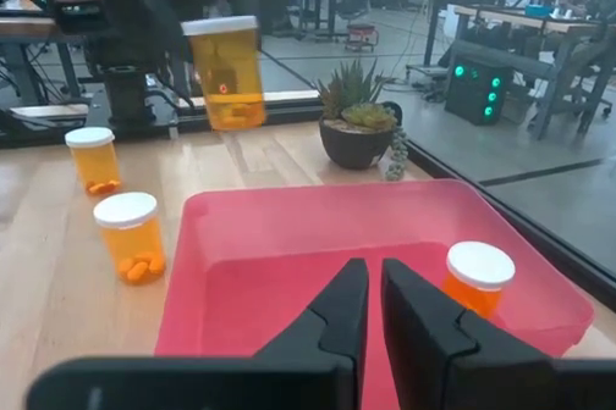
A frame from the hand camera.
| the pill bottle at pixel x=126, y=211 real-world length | 75mm |
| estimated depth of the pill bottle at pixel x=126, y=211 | 299mm |
